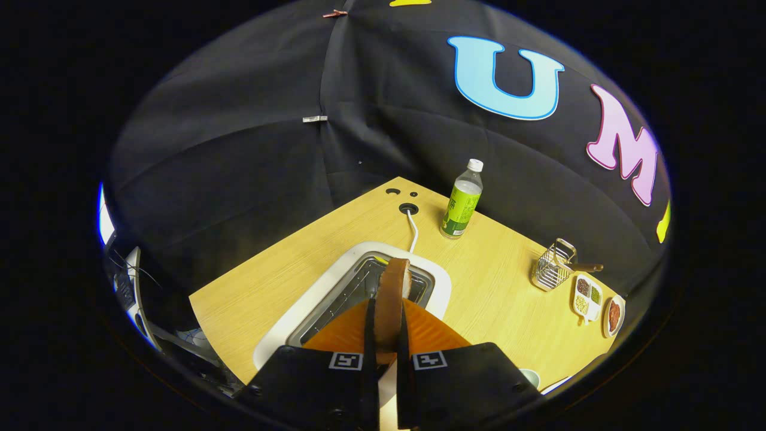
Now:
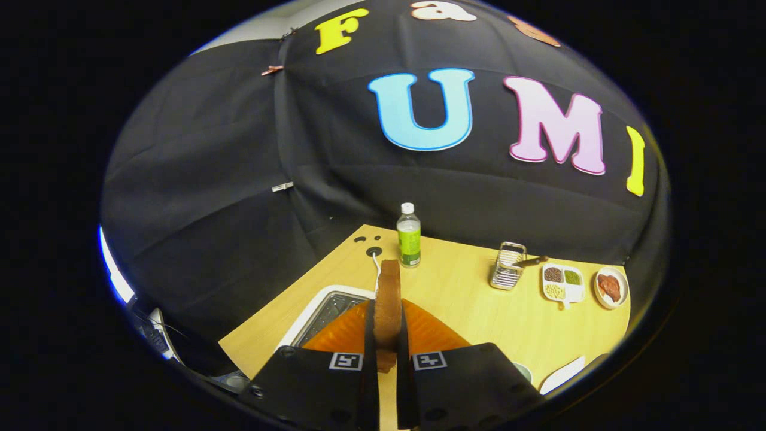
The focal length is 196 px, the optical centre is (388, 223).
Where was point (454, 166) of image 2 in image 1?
[526, 140]
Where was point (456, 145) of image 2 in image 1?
[537, 120]
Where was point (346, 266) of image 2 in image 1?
[373, 218]
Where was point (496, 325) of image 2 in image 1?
[528, 325]
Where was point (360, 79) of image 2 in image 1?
[439, 33]
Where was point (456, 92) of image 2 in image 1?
[546, 74]
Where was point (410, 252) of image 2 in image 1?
[460, 220]
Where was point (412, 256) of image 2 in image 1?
[459, 225]
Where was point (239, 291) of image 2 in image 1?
[234, 231]
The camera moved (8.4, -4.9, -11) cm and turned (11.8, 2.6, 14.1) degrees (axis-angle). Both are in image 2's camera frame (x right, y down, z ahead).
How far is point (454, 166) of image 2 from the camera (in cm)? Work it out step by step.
In image 1: (526, 140)
Lens distortion: too large to triangulate
Depth by eye: about 56.2 cm
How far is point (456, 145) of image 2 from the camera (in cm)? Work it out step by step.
In image 1: (537, 120)
Lens distortion: too large to triangulate
Depth by eye: about 52.0 cm
